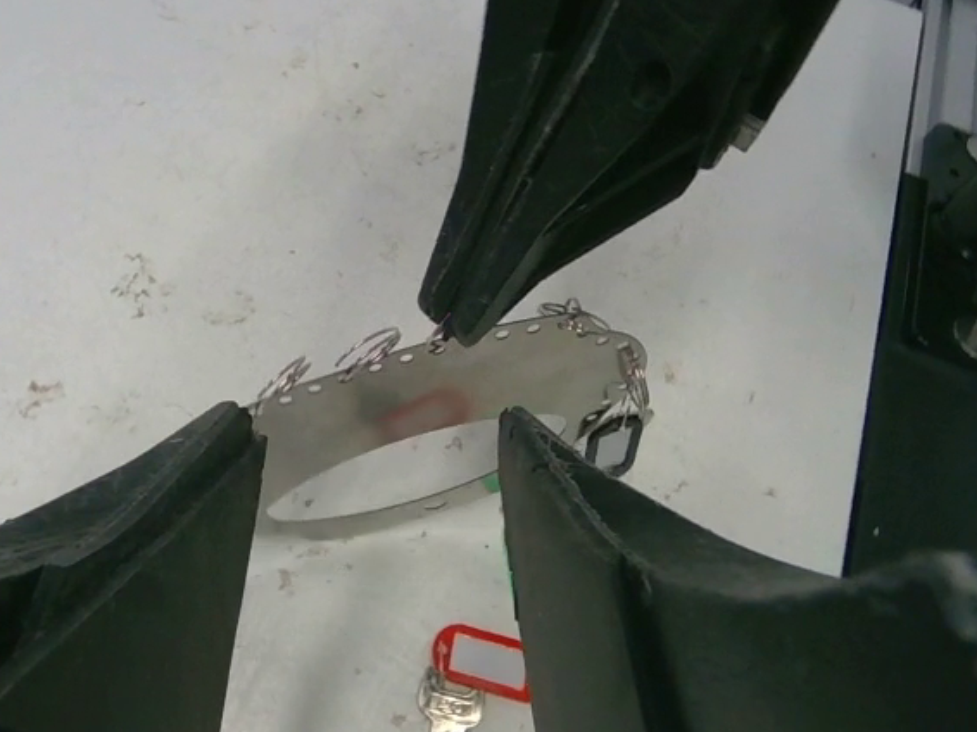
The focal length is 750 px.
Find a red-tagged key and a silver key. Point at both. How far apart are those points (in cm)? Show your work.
Red-tagged key: pixel (475, 653), depth: about 29.3 cm
Silver key: pixel (449, 703), depth: about 28.3 cm
Gap in the image plane: about 1.8 cm
Depth gap = 29.3 - 28.3 = 1.0 cm
Straight-line distance = sqrt(gap in the image plane^2 + depth gap^2) = sqrt(1.8^2 + 1.0^2) = 2.1 cm
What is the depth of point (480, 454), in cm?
33.1
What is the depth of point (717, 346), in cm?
38.6
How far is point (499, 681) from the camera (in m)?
0.288
